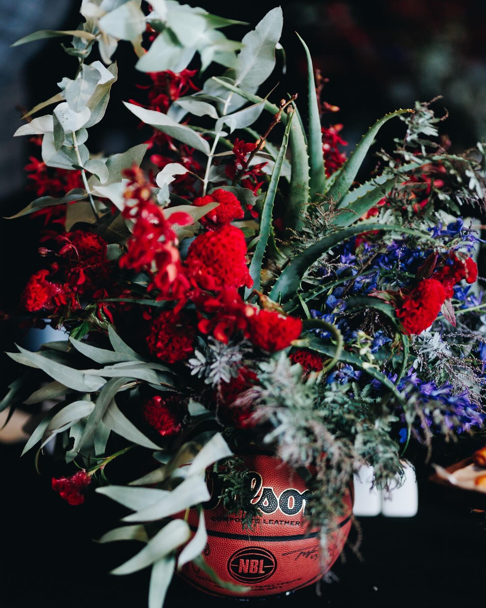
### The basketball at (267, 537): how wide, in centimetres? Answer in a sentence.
I'd say 23.8 centimetres.

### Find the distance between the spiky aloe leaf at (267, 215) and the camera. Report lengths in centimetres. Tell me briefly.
Looks like 79.4 centimetres.

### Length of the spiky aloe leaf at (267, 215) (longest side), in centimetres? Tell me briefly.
Around 23.0 centimetres long.

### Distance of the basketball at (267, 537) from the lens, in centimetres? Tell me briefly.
Looks like 82.1 centimetres.

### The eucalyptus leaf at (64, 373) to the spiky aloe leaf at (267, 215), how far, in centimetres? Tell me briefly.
Around 31.2 centimetres.

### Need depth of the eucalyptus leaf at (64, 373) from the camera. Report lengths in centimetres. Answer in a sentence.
The eucalyptus leaf at (64, 373) sits about 79.6 centimetres away.

